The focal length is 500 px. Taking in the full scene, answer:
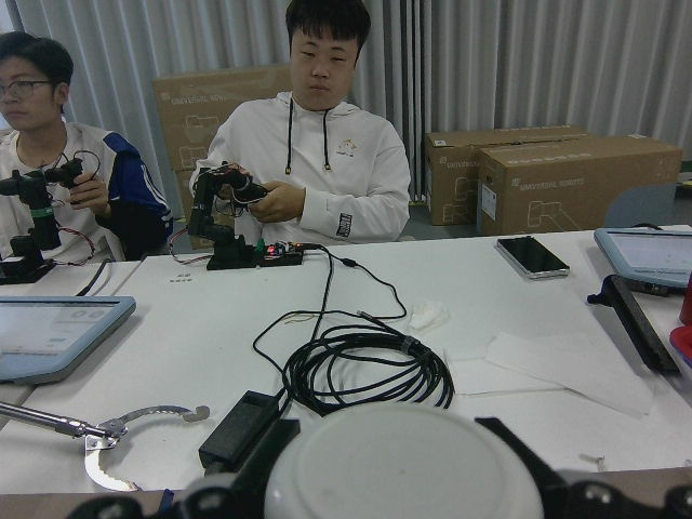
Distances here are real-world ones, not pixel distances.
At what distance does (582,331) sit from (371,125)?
839 millimetres

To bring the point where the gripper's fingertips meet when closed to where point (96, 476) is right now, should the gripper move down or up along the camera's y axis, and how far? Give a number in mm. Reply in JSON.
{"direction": "down", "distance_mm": 185}

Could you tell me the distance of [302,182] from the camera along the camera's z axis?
4.358ft

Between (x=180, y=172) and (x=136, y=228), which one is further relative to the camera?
(x=180, y=172)

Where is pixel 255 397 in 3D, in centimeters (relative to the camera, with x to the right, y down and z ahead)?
(-11.7, 17.5, 63.8)

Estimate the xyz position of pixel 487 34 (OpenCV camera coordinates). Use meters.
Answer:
(0.815, -1.324, 2.949)

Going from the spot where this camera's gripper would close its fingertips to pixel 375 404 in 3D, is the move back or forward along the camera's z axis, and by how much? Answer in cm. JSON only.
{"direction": "back", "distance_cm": 2.2}

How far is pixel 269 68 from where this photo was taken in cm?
262.8

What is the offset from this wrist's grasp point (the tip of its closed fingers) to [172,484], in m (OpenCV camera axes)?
(-0.208, 0.194, 0.400)

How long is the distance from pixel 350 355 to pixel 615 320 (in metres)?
0.414

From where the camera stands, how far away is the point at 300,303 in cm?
89.4

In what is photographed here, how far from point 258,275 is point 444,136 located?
2302mm

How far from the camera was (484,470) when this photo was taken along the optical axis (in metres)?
0.115

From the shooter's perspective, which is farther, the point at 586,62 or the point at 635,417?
the point at 586,62

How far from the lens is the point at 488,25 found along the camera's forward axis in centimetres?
293.1

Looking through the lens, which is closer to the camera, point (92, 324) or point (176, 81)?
point (92, 324)

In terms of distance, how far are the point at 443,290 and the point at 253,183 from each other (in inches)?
21.72

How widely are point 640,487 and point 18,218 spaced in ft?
4.810

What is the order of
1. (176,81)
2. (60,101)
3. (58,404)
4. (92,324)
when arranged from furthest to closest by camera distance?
(176,81) → (60,101) → (92,324) → (58,404)

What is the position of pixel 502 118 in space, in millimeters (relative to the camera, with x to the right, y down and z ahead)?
(963, -884, 3148)

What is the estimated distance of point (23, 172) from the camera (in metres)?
1.317

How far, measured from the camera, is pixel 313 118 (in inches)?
53.46

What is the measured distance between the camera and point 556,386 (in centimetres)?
65.8

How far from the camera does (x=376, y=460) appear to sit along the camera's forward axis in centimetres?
12.0

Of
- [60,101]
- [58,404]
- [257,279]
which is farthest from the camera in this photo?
[60,101]

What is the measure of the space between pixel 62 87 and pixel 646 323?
1459mm

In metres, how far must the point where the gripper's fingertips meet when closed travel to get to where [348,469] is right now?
0.046
